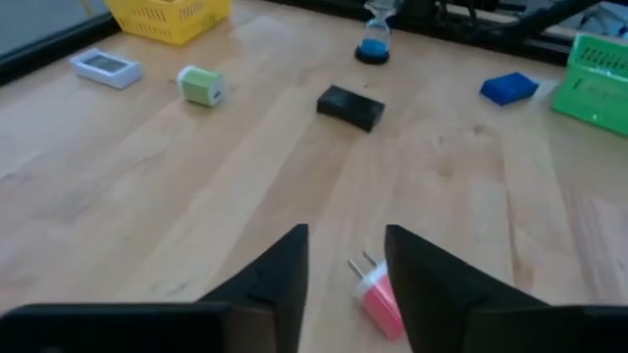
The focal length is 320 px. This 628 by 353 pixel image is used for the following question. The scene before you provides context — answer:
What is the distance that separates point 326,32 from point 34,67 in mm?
352

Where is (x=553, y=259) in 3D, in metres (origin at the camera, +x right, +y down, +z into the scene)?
(0.172, 0.057, 0.228)

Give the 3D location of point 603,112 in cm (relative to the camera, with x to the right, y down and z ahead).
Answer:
(31.1, -7.4, 34.1)

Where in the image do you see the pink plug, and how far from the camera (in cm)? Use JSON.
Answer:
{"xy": [378, 295], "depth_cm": 17.4}

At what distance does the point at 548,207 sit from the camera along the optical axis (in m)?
0.263

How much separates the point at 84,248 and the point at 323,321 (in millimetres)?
161

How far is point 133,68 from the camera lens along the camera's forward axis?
13.14 inches

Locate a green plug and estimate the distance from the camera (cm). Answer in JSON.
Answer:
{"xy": [201, 84], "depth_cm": 30.1}

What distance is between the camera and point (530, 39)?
45.7cm

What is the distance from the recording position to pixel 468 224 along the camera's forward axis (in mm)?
244

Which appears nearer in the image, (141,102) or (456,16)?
(141,102)

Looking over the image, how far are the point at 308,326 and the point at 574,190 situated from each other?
0.859 ft

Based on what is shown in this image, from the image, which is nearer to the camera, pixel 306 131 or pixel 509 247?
pixel 509 247

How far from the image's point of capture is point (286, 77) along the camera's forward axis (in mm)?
368

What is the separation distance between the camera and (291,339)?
7.8 cm

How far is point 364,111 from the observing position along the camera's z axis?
0.309 meters

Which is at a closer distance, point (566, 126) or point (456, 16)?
point (566, 126)

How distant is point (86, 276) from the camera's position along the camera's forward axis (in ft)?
0.633

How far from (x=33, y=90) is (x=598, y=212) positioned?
0.533 m
